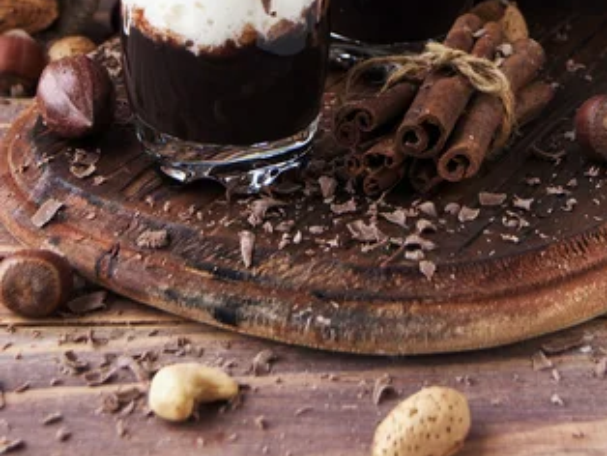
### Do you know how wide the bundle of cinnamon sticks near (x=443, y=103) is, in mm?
42 millimetres.

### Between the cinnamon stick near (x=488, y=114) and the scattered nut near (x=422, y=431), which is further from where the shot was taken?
The cinnamon stick.

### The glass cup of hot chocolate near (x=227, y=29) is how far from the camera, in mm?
676 millimetres.

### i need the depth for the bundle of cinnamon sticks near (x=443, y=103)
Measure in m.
0.699 metres.

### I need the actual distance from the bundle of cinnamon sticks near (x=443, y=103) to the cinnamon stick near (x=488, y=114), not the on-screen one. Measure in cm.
1.7 centimetres.

